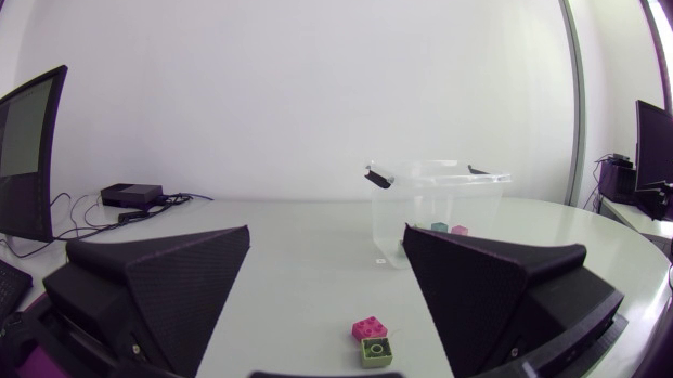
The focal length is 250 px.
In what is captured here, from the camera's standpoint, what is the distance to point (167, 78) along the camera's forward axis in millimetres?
647

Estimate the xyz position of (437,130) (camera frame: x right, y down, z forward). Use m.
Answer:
(0.359, -0.201, 0.801)

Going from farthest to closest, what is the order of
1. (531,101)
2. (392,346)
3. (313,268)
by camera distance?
(531,101)
(313,268)
(392,346)

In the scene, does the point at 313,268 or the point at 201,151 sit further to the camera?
the point at 201,151

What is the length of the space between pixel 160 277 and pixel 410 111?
32.80 inches

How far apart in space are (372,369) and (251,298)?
206mm

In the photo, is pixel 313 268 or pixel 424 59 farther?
pixel 424 59

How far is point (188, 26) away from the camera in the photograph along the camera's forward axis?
1.987 feet

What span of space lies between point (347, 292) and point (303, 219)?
327mm

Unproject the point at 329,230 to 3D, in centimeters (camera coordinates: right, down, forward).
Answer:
(-1.6, 10.2, 60.0)

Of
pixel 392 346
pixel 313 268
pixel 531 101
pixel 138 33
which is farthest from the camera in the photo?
pixel 531 101

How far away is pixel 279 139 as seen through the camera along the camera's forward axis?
751 millimetres

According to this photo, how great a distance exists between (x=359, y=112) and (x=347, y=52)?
0.665ft

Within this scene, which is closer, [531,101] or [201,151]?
[201,151]

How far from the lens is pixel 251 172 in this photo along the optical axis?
2.521 ft

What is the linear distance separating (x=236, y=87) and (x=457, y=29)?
33.16 inches

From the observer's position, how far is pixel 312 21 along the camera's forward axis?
0.663 m

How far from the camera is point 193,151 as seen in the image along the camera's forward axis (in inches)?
28.59

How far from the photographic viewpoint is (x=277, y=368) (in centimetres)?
21.5

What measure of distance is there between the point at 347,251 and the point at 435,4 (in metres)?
0.908

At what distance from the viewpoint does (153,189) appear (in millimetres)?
644

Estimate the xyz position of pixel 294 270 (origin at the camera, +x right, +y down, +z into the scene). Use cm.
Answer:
(-7.5, 14.7, 42.2)

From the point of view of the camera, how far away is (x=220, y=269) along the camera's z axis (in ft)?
0.255
